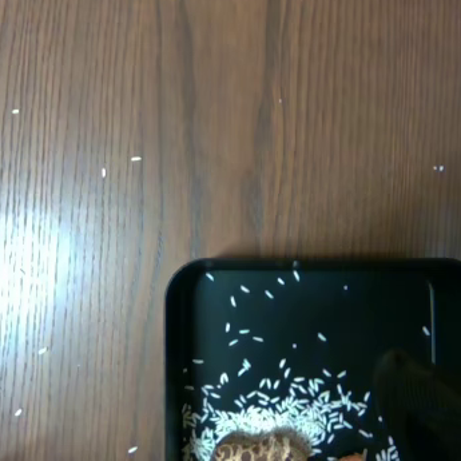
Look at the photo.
With respect to the gripper tips, the lateral displacement of the black tray at pixel (365,302) is 129 mm right.
